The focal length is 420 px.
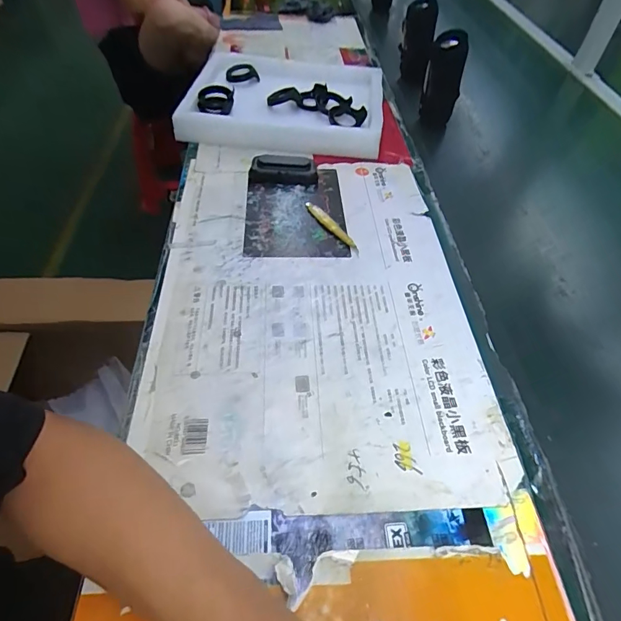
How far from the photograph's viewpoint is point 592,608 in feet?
1.075

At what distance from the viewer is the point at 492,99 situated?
1028mm

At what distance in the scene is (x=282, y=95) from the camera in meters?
0.791

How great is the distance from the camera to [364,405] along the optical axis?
0.430m

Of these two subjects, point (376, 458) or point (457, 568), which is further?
point (376, 458)

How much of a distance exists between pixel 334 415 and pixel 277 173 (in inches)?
16.71

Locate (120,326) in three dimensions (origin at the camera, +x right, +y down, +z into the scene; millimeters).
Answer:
(-466, 40, 1037)

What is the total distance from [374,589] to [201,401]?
22.4 centimetres

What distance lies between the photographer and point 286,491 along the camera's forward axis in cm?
37.2

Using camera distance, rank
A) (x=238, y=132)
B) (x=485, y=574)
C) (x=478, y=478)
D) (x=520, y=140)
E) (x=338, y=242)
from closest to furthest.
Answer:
(x=485, y=574), (x=478, y=478), (x=338, y=242), (x=238, y=132), (x=520, y=140)

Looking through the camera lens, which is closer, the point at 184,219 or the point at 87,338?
the point at 184,219

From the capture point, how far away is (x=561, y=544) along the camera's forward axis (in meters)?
0.354

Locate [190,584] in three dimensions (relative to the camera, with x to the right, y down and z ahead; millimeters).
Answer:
(-72, 164, 253)

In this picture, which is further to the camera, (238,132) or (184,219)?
(238,132)

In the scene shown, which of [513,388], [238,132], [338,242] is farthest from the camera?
[238,132]

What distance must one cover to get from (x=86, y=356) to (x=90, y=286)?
18.1 centimetres

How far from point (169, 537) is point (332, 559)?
136 mm

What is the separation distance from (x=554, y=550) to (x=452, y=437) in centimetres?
11.7

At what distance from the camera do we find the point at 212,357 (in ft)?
1.513

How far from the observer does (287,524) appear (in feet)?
1.168

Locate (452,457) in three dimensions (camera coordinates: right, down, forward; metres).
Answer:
(0.134, 0.138, 0.399)

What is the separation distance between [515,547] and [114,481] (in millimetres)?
324

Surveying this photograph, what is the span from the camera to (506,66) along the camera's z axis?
3.781 feet
